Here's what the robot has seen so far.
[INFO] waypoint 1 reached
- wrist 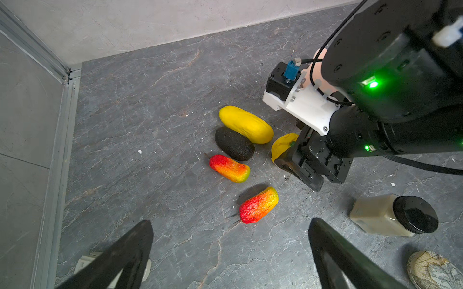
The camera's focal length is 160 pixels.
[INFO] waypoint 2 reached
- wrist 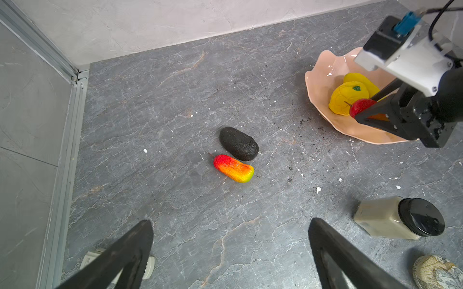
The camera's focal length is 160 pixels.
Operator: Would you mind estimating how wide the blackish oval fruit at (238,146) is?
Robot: approximately 4.9 centimetres
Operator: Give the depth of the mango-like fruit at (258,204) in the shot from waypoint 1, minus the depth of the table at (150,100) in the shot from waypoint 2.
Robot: -15.1 centimetres
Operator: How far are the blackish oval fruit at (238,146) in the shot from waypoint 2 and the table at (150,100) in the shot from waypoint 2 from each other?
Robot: approximately 27.9 centimetres
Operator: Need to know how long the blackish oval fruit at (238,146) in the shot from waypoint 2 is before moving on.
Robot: approximately 8.9 centimetres
